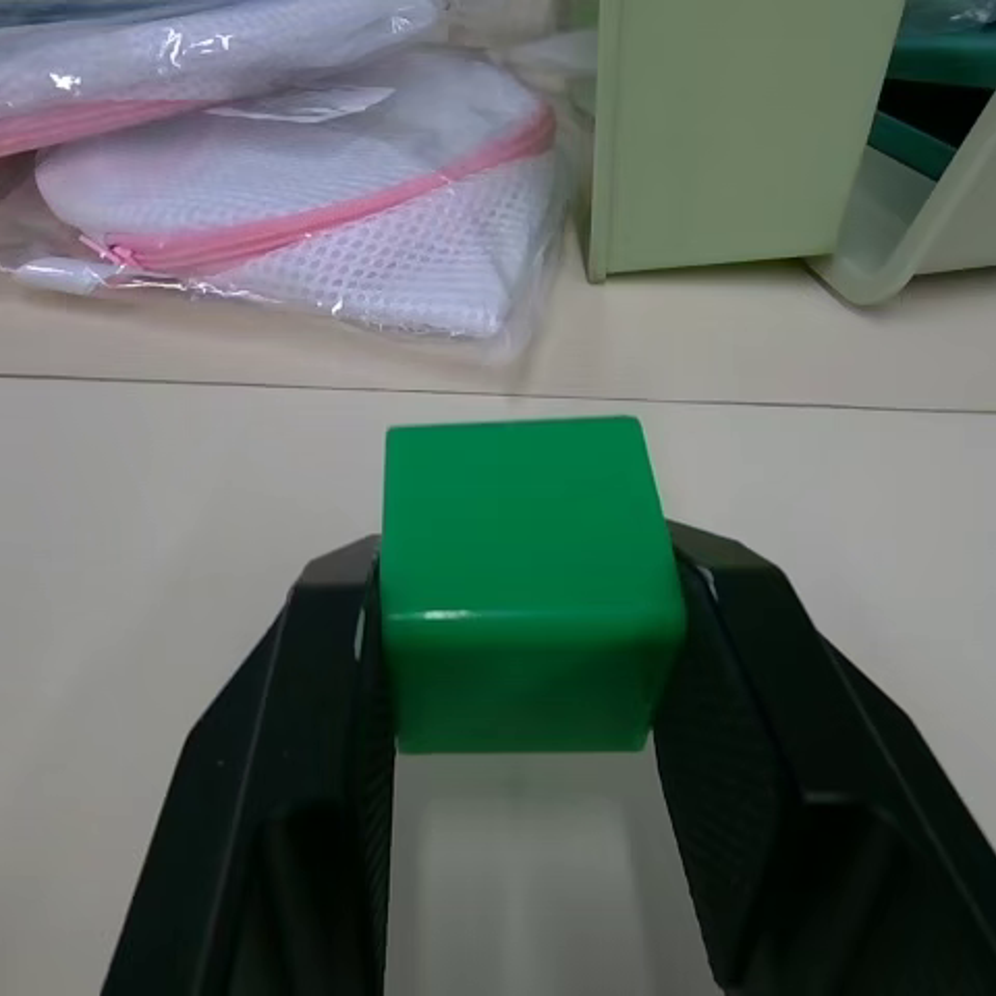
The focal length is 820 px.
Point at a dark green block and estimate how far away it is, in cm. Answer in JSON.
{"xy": [528, 584], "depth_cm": 7.5}
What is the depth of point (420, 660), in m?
0.077
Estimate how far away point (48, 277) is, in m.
0.249
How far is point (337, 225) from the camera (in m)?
0.218
